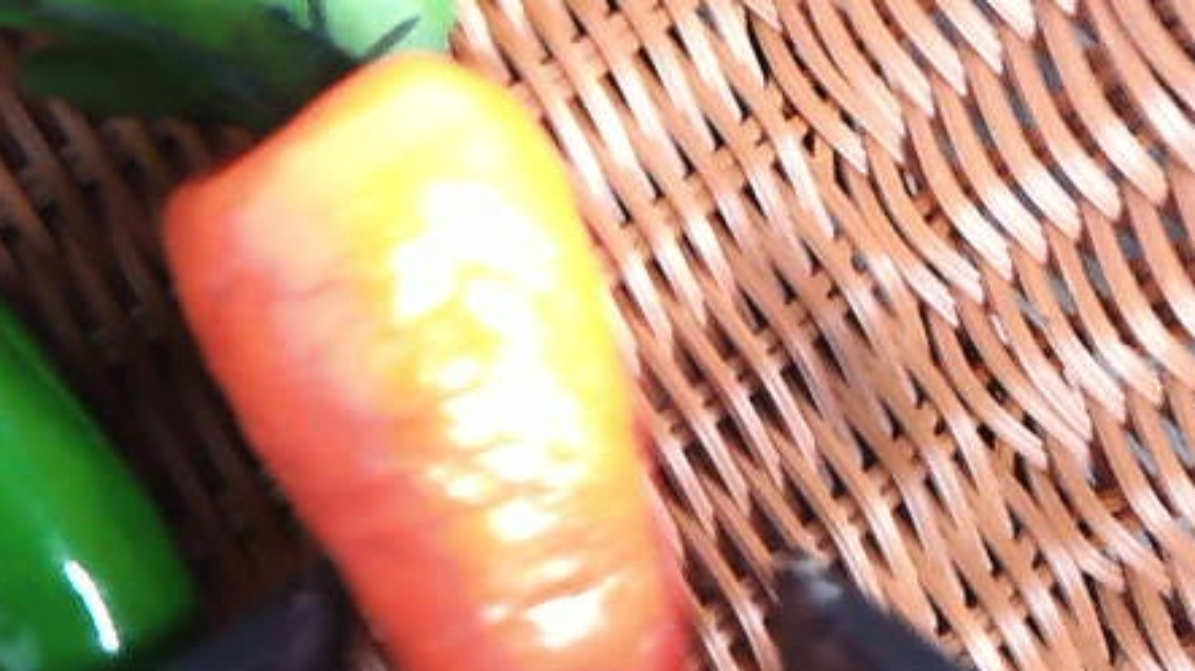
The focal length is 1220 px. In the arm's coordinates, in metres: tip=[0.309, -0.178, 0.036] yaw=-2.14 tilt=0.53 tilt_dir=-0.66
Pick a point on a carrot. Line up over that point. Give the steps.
Carrot: pixel (478, 481)
Going straight down, the gripper lands at: (564, 594)
Error right in the picture ≈ -0.009 m
Error up in the picture ≈ 0.011 m
Picture right, in the arm's axes = (cos(yaw), sin(yaw)) = (cos(-2.14), sin(-2.14)) = (-0.539, -0.842)
Picture up, in the arm's axes = (-sin(yaw), cos(yaw)) = (0.842, -0.539)
Move = error right × picture right + error up × picture up = -0.009 × (-0.539, -0.842) + 0.011 × (0.842, -0.539) = (0.014, 0.002) m
Target = tip + move = (0.309, -0.178) + (0.014, 0.002) = (0.323, -0.176) m
Distance to move = √(0.014² + 0.002²) = 0.014 m
Lined up already (within 0.02 m)? 0.014 < 0.02, so yes
